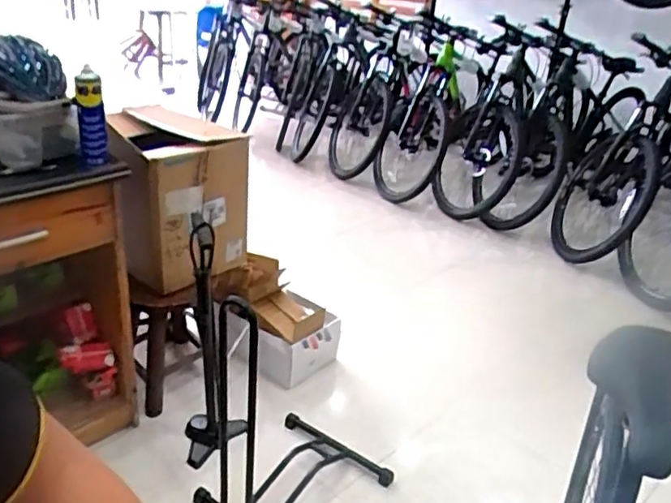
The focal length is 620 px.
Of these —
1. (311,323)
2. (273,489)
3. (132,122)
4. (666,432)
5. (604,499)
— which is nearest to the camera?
(666,432)

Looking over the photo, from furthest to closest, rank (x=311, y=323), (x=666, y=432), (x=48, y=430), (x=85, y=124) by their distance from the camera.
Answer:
(x=311, y=323)
(x=85, y=124)
(x=666, y=432)
(x=48, y=430)

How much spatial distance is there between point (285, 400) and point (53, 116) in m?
1.154

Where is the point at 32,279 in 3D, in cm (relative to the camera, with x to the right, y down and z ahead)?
(-87.0, 8.1, 174.4)

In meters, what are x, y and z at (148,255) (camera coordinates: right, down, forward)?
(-0.664, 0.013, 2.183)

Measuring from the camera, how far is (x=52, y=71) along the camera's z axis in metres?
1.619

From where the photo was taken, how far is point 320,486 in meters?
1.849

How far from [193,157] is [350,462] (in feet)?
3.445

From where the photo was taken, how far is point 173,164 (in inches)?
69.54

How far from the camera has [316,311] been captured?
7.523 ft

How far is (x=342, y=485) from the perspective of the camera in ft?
6.113

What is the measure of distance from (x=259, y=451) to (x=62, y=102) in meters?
1.149

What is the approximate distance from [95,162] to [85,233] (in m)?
0.179

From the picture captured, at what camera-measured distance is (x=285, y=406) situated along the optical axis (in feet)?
6.842

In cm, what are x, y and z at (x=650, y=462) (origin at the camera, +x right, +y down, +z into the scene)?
(37.7, 25.4, 77.3)

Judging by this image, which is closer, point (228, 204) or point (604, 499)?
point (604, 499)

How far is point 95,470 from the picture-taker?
338mm

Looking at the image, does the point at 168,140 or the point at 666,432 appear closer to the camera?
the point at 666,432

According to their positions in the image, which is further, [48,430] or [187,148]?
[187,148]

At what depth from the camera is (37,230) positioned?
1.483 m

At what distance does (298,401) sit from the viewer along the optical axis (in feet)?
7.047

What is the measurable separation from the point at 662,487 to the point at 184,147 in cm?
174.2

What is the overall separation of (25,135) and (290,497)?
1207mm
